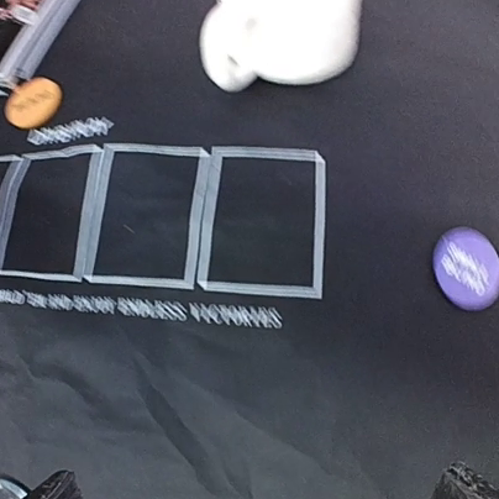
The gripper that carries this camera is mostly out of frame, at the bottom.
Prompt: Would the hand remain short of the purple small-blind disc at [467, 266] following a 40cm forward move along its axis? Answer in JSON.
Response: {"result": false}

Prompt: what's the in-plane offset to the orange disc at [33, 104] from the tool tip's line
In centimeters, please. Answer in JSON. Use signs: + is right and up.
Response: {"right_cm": -18.3, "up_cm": 9.5}

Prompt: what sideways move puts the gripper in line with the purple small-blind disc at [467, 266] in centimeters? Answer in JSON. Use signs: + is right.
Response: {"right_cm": 13.3}

